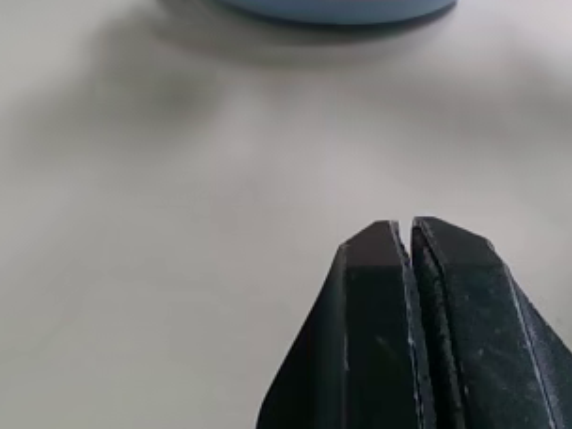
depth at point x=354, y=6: 39.2 cm.
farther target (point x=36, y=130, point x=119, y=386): Point x=36, y=130.
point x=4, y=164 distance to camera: 30.3 cm.
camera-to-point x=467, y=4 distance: 44.5 cm.
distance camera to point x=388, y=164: 30.6 cm.
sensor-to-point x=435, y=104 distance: 34.6 cm.
